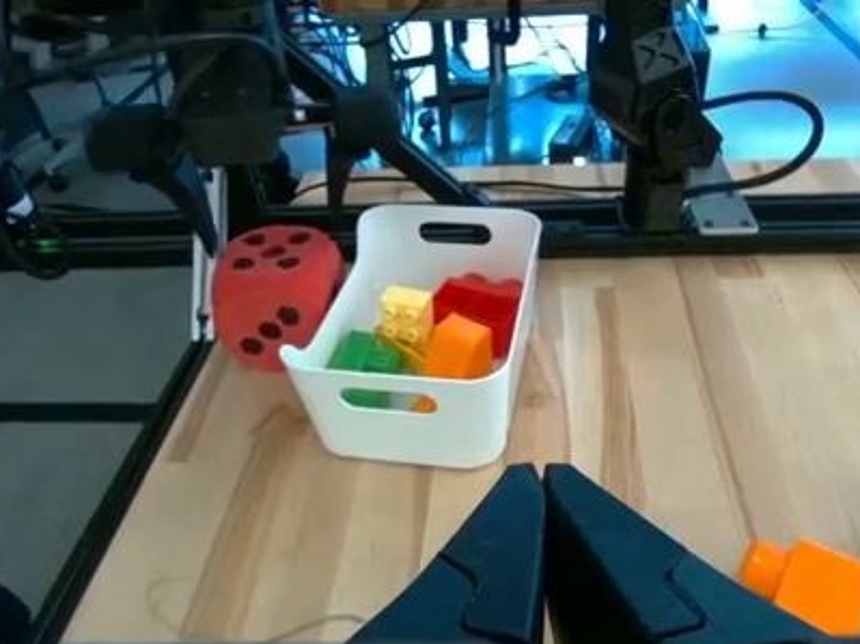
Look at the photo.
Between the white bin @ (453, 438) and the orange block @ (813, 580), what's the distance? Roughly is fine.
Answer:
21 cm
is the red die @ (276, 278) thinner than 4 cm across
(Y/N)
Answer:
N
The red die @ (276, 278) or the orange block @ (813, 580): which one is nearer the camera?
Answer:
The orange block
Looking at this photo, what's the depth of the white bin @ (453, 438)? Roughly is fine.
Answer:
42 cm
